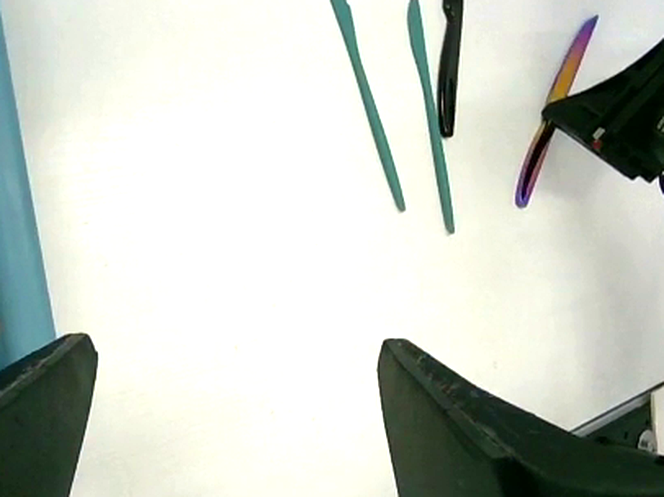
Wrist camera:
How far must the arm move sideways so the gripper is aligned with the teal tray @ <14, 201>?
left: 9.4 centimetres
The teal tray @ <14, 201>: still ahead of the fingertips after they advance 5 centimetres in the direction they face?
yes
